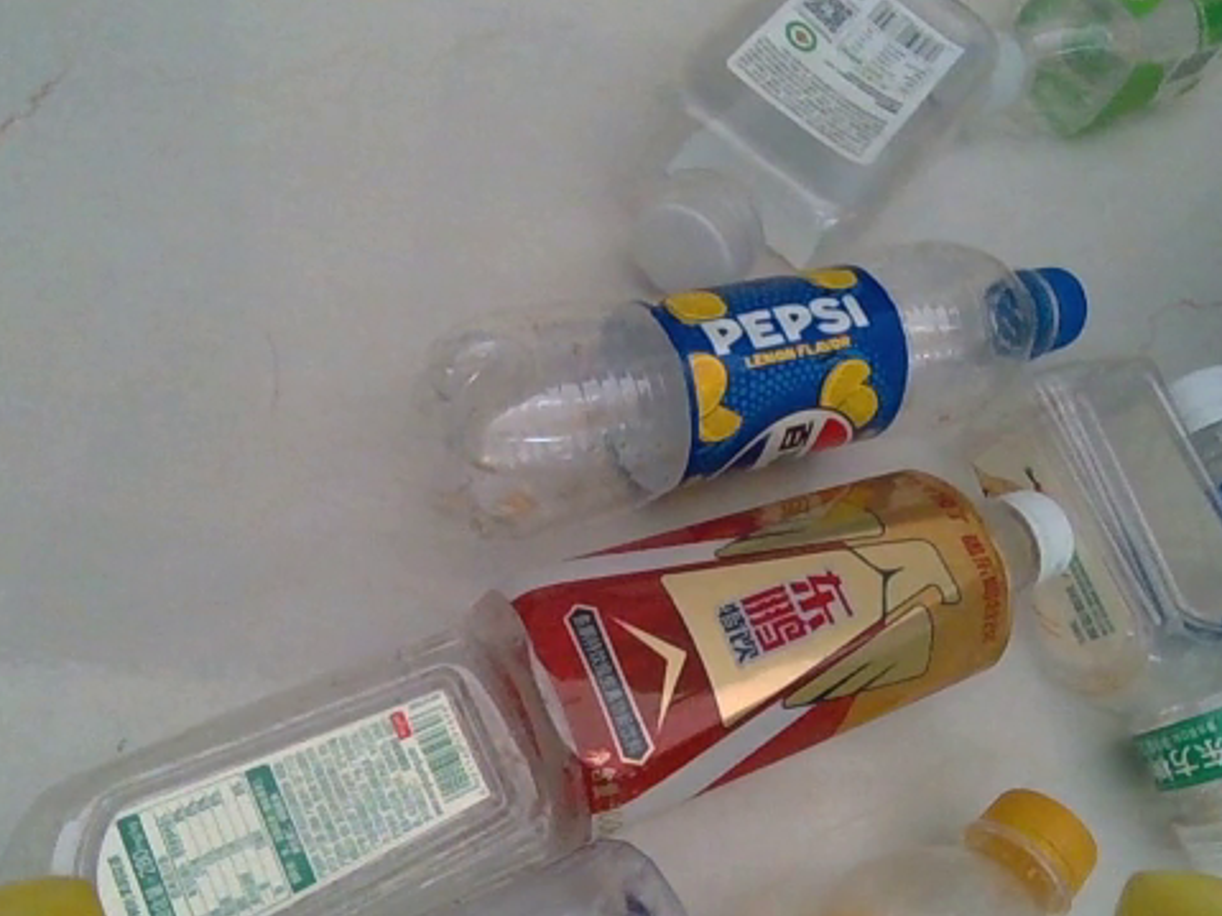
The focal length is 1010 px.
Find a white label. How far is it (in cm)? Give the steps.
Location: (843, 57)
Endpoints: (781, 7), (912, 112)
Size in pixels = √((912 - 781)² + (112 - 7)²) = 168 px
True size ≈ 5.9 cm
Depth = focal length · true size / size in pixels = 1010 · 5.9 / 168 = 35.5 cm
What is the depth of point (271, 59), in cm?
34.8
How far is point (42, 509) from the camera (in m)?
0.273
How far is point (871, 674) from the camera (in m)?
0.251
